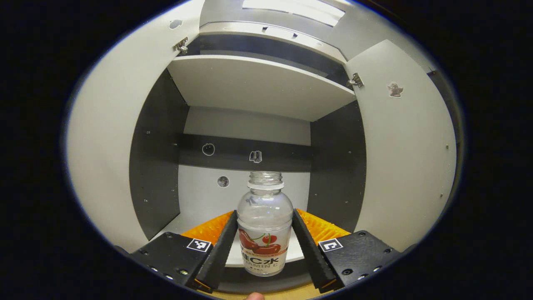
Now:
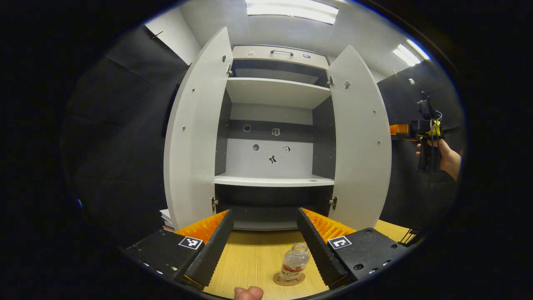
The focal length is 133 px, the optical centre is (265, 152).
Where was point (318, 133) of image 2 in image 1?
[319, 158]
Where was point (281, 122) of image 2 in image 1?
[264, 141]
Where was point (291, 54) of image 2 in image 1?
[294, 34]
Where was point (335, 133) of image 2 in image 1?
[361, 168]
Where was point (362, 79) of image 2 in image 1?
[422, 89]
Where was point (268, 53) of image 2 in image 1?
[259, 29]
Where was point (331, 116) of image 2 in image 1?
[353, 138]
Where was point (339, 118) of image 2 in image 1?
[373, 146]
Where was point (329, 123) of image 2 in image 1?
[348, 148]
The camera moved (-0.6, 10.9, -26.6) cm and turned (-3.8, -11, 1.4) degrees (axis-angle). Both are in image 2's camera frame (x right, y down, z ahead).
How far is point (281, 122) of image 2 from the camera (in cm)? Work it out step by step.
In image 1: (264, 141)
Lens distortion: small
Corrected for the turn = (264, 141) rotated by (3.8, 11, -1.4) degrees = (290, 131)
Parallax in x = 290 − 281 = 9 px, too small to triangulate
Depth by eye ≈ 69.4 cm
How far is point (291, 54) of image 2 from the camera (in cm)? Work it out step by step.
In image 1: (294, 34)
Lens distortion: too large to triangulate
Depth by eye ≈ 46.0 cm
